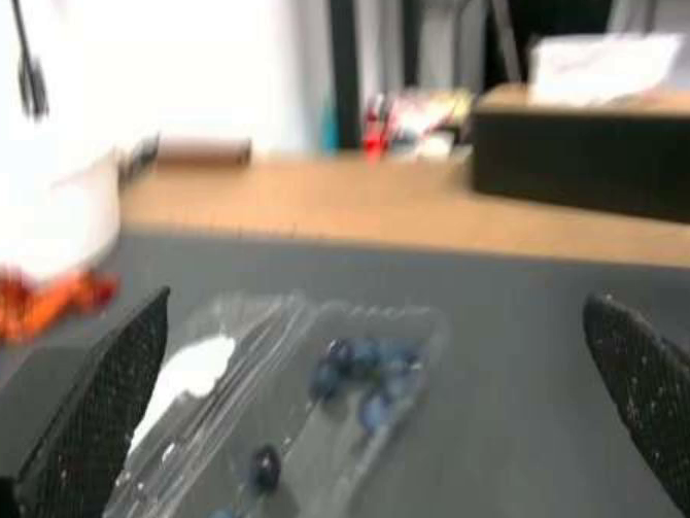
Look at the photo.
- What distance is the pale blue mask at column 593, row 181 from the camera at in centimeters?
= no pale blue mask in this image
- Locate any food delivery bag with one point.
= food delivery bag not visible
